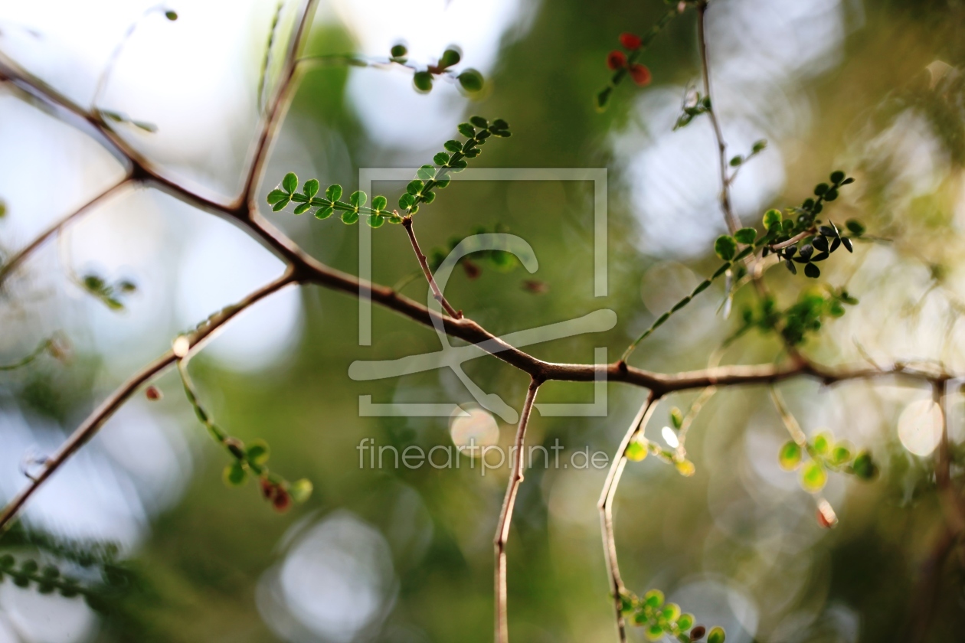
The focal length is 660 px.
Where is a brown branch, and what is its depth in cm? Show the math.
Pixel: (427, 271)
Edges: (403, 218), (453, 318)
Apparent size = √((453 − 403)² + (318 − 218)²) = 112 px
Physical size ≈ 2.7 cm
Distance from the camera = focal length × physical size ÷ apparent size = 660 × 2.7 ÷ 112 = 15.9 cm
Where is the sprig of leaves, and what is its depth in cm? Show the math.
Pixel: (412, 189)
Edges: (273, 210), (508, 135)
Apparent size = √((508 − 273)² + (210 − 135)²) = 247 px
Physical size ≈ 6.1 cm
Distance from the camera = focal length × physical size ÷ apparent size = 660 × 6.1 ÷ 247 = 16.3 cm
